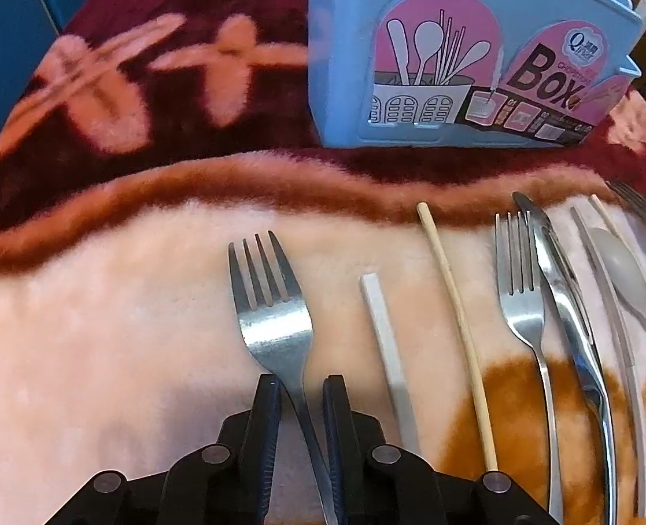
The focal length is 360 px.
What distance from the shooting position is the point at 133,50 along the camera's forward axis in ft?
0.62

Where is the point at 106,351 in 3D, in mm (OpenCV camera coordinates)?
(-83, 33, 117)

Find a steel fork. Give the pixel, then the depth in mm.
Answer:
[268, 302], 123 mm

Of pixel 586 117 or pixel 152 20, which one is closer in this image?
pixel 586 117

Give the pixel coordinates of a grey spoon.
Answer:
[623,266]

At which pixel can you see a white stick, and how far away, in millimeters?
(386, 343), 125 millimeters

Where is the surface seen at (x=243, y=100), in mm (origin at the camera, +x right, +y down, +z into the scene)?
(-41, -86, 171)

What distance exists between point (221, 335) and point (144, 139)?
0.372 ft

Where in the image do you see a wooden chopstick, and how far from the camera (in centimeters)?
(457, 314), 13.1 centimeters

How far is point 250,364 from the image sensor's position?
12.0 centimetres

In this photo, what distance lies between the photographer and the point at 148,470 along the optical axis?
0.335ft

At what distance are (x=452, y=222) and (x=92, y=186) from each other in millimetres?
168

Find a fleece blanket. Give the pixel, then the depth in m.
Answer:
[82,337], 0.117 m

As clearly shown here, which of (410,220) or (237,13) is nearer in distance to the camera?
(410,220)

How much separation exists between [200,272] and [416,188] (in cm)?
9.8

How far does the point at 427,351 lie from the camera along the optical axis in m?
0.13

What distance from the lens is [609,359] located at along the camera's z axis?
0.423ft

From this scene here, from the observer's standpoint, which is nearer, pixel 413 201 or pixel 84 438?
pixel 84 438

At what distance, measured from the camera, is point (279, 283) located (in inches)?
4.99

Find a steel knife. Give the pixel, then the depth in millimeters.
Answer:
[572, 325], 129 millimeters

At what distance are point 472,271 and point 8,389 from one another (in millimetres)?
211

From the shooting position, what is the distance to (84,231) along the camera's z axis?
0.440 ft

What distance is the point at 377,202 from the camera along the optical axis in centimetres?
14.7
